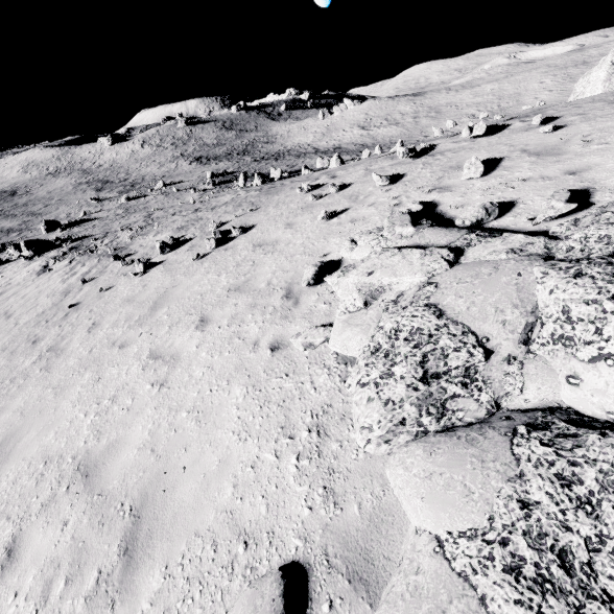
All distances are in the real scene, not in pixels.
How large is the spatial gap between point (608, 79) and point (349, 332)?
2630 centimetres

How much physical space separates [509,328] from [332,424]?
7.09ft

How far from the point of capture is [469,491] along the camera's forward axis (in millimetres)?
2560

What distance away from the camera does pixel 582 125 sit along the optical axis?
717 cm

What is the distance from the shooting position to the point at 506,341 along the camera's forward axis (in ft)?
11.2

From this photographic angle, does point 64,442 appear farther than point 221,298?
No

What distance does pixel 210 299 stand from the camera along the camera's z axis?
771 cm

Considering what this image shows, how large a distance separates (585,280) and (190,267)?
925cm

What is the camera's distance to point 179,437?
4677mm

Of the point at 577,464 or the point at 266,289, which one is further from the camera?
the point at 266,289

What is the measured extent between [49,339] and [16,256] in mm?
21064

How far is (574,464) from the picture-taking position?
2.40m

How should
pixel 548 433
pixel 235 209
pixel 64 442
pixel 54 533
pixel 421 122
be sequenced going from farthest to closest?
pixel 421 122 > pixel 235 209 > pixel 64 442 > pixel 54 533 > pixel 548 433

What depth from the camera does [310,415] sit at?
4.04 metres

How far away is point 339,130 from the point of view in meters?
69.4

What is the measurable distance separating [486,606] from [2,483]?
6.83 metres

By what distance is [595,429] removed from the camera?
8.42 ft

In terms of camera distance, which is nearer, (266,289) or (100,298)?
(266,289)

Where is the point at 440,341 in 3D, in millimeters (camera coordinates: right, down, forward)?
(1422, 370, 3554)

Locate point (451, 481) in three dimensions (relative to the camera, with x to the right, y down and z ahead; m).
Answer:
(1.15, 1.39, 2.66)

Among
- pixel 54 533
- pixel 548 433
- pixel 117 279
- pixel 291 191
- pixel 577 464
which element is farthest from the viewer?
pixel 291 191

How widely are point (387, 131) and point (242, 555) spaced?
6752 cm

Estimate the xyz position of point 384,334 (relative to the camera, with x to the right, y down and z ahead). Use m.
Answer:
(0.94, 0.33, 4.04)
